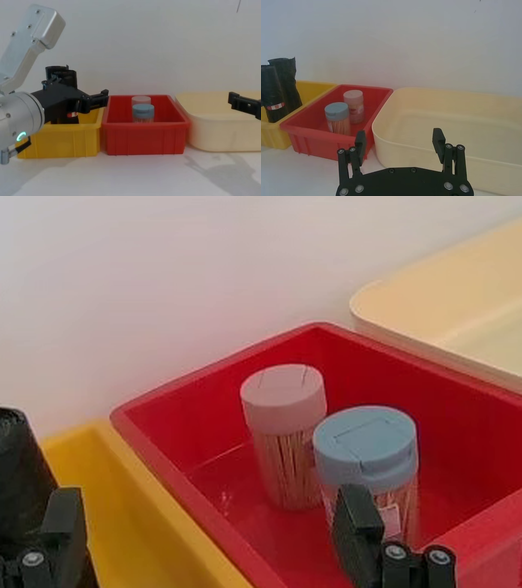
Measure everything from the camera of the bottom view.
### So how far away from us is the spot at pixel (78,514) in this picture? Answer in centimeters.
That's 15.8 cm.

### From where the camera stands, is the spot at pixel (282,257) or the spot at pixel (492,316) closer?
The spot at pixel (282,257) is nearer the lens.

### Is the spot at pixel (426,326) further back in the scene than the spot at pixel (67,474)? Yes or no?
Yes.

### Would you say the spot at pixel (497,285) lies more than 20 cm from where the camera is? Yes or no?
Yes.

### Along the viewing direction, how far away is the spot at pixel (93,249)? Answer in centimeters.
Around 41.7 cm.

### Give me the direct distance from the spot at pixel (93,249) to the spot at pixel (67,474). Answer in centimeters.
Around 15.9 cm, point to point.

